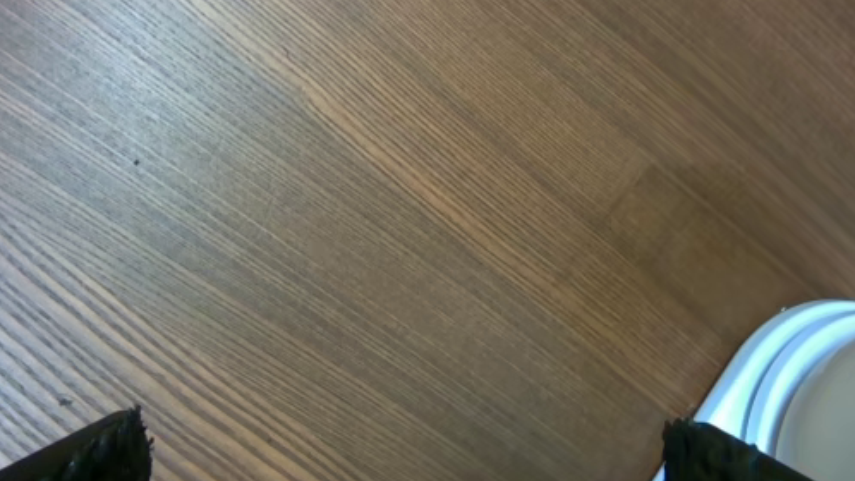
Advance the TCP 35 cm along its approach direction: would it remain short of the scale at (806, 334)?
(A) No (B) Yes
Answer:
(A)
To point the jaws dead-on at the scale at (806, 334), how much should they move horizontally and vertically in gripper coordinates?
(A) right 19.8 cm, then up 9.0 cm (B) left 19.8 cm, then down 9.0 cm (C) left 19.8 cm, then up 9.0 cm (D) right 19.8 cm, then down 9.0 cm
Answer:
(D)
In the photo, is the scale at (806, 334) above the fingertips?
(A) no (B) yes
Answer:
(B)
